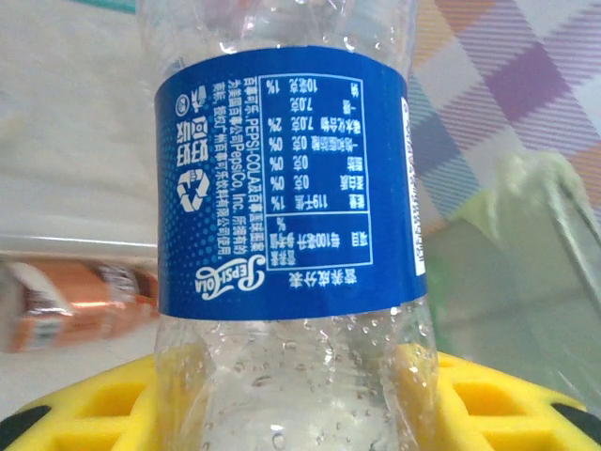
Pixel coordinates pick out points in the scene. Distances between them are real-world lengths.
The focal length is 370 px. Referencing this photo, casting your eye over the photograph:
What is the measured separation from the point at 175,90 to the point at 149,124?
400mm

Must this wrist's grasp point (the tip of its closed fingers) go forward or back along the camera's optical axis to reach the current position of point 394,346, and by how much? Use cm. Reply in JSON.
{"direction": "back", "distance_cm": 3.5}

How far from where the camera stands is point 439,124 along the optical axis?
2.177 ft

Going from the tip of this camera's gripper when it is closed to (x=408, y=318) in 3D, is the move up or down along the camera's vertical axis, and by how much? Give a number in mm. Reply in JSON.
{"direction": "up", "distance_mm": 20}

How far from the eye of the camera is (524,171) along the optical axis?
368mm

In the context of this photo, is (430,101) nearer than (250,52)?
No

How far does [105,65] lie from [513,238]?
1.542 feet

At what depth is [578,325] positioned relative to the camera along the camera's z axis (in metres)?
0.295

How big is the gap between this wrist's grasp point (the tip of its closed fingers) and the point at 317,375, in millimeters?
42

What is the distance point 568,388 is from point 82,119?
0.518 m

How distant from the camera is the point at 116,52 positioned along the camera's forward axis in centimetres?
43.7

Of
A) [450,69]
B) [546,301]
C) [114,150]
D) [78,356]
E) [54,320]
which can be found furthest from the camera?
[450,69]

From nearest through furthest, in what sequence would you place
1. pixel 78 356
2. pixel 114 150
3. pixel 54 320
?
pixel 54 320 < pixel 78 356 < pixel 114 150

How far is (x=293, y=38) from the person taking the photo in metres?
0.058

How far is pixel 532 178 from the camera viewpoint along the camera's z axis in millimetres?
357

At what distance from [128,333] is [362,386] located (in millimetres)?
309

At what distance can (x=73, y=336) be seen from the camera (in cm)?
24.7

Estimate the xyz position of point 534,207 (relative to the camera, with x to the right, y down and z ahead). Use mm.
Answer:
(220, -18, 335)

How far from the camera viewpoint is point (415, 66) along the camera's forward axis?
66.3 cm

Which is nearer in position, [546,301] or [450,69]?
[546,301]

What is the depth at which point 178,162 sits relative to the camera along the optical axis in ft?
0.205

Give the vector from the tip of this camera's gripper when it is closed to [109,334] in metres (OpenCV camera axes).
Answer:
(-0.137, 0.043, 0.175)

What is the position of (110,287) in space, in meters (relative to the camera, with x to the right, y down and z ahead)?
(-0.132, 0.043, 0.262)

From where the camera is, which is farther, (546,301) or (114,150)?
(114,150)

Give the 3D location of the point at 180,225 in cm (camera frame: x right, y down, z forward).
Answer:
(-1.9, 0.0, 6.1)

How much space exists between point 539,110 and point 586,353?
425 mm

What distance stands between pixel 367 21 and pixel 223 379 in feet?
0.202
